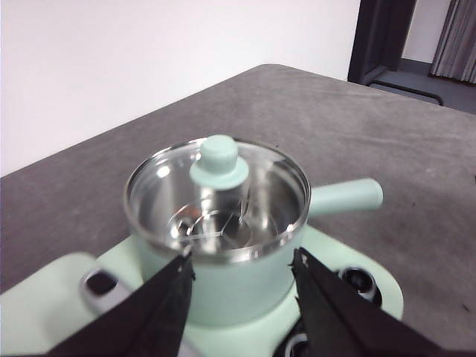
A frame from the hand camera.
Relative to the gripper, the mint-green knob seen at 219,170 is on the left.
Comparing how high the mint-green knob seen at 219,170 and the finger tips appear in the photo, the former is higher.
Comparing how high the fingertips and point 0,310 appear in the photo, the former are higher.
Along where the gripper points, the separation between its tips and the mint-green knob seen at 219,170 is 15 cm.
